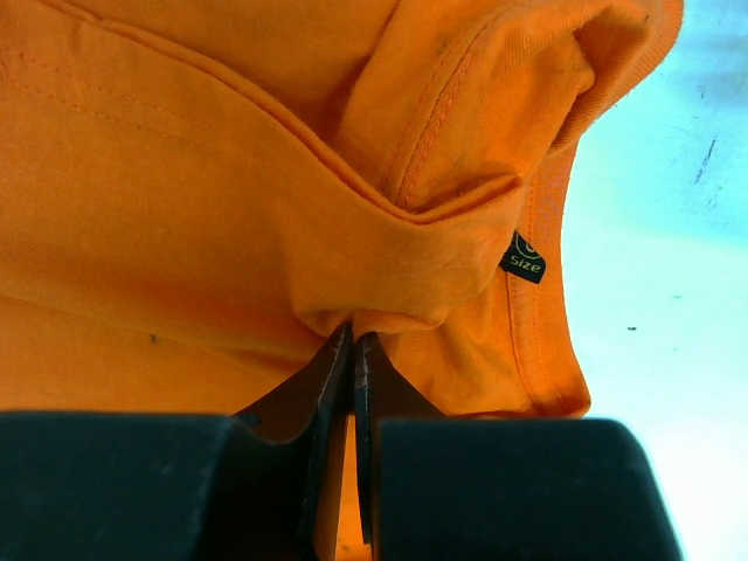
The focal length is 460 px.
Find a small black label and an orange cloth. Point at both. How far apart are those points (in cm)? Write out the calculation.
Small black label: pixel (523, 262), depth ≈ 15.7 cm
Orange cloth: pixel (237, 178), depth ≈ 13.0 cm
Offset in the image plane ≈ 9.2 cm
Depth offset = 15.7 - 13.0 = 2.7 cm
Total distance = √(offset in the image plane² + depth offset²) = √(9.2² + 2.7²) = 9.6 cm
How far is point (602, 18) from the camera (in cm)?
11.0
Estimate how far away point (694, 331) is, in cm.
19.5
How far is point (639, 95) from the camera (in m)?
0.146
